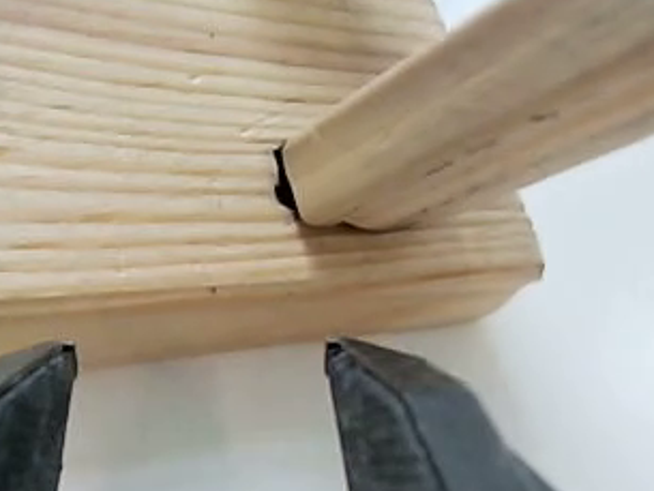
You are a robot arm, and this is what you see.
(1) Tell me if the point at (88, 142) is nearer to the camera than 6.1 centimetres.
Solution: no
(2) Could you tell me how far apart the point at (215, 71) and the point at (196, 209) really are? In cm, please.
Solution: 3.2 centimetres
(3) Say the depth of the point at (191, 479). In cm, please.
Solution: 11.0 centimetres
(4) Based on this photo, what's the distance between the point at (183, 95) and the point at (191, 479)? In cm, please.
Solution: 6.9 centimetres
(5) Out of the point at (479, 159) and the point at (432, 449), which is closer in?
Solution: the point at (432, 449)
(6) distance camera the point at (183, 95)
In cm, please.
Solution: 11.8 centimetres
